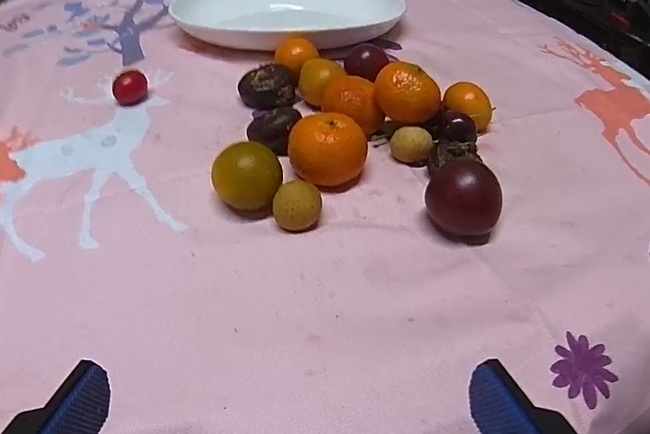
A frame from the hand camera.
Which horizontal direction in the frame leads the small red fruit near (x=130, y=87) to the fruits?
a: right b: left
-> a
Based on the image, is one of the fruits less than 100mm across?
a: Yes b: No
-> a
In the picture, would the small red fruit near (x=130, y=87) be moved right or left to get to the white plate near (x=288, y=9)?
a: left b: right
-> b
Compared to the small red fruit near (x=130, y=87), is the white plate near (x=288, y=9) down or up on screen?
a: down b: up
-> b
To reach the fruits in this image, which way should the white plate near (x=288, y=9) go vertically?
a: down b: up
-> a
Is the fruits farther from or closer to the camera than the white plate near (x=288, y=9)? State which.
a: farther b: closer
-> b
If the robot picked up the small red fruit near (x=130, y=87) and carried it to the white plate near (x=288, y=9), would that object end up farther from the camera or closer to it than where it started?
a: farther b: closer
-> a
